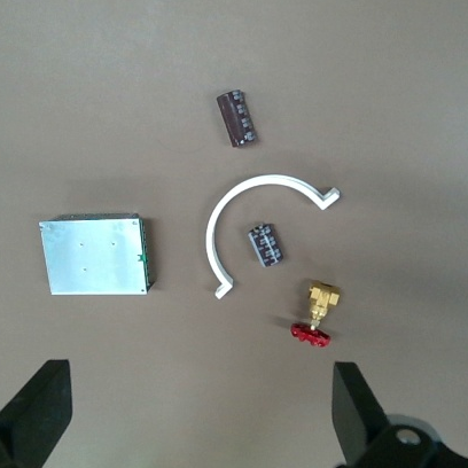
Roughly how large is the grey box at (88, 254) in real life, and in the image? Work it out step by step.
Actual span ≈ 13.2 cm
Endpoints: (44, 256), (145, 253)
Span in the image = sqrt((145 - 44)^2 + (256 - 253)^2) = 101 px
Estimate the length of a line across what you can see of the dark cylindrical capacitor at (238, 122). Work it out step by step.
Actual span ≈ 6.1 cm
Endpoints: (228, 92), (245, 143)
Span in the image = sqrt((245 - 228)^2 + (143 - 92)^2) = 54 px
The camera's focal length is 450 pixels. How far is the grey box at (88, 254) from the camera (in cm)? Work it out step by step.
Distance from the camera = focal length * actual span / span in the image = 450 * 13.2 / 101 = 58.8 cm
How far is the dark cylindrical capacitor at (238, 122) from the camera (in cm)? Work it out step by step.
Distance from the camera = focal length * actual span / span in the image = 450 * 6.1 / 54 = 50.8 cm
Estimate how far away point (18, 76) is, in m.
0.548
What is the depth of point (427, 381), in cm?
58.7
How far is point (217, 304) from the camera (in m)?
0.593
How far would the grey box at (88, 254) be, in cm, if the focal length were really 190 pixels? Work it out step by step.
Distance from the camera = focal length * actual span / span in the image = 190 * 13.2 / 101 = 24.8 cm
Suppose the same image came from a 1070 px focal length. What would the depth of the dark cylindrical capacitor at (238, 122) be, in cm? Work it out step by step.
Distance from the camera = focal length * actual span / span in the image = 1070 * 6.1 / 54 = 120.9 cm
